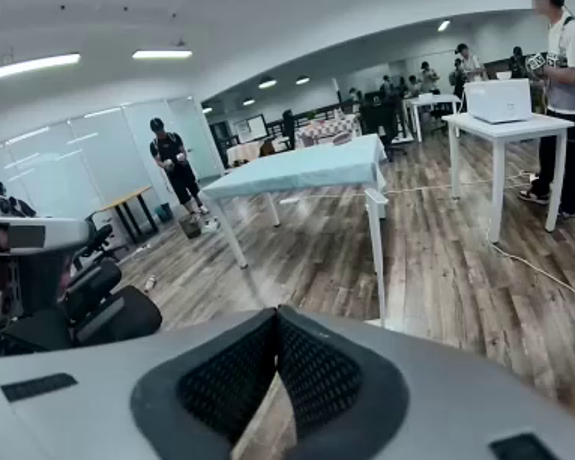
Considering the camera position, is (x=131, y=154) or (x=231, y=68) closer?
(x=131, y=154)

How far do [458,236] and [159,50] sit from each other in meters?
4.654

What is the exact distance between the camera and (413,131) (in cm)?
428.4

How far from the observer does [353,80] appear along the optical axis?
4.686m

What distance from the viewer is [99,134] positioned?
9.661ft

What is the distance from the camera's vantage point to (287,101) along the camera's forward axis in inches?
217.85

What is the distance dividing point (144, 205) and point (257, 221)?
1998 millimetres

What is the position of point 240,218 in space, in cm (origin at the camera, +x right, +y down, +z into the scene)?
(-59.6, -13.7, 287.2)

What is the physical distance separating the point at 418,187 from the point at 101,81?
5.114 meters

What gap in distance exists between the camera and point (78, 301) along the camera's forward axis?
1.014 m

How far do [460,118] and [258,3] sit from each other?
420.1 cm

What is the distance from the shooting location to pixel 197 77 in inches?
173.35

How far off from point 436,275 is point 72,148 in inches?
185.70

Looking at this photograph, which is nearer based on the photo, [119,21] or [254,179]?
[254,179]

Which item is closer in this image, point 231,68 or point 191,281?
point 191,281

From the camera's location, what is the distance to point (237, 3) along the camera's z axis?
117.70 inches

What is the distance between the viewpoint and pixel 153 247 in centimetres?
283.2

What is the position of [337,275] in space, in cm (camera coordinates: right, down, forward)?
(33.3, 31.3, 152.8)

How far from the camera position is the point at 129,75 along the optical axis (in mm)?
3159

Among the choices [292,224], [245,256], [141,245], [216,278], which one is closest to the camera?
[216,278]

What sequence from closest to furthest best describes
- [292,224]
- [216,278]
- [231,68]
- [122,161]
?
[216,278]
[292,224]
[122,161]
[231,68]

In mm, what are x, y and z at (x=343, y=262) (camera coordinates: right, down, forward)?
(399, 237, 1627)

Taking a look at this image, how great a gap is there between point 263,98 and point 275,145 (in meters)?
2.696
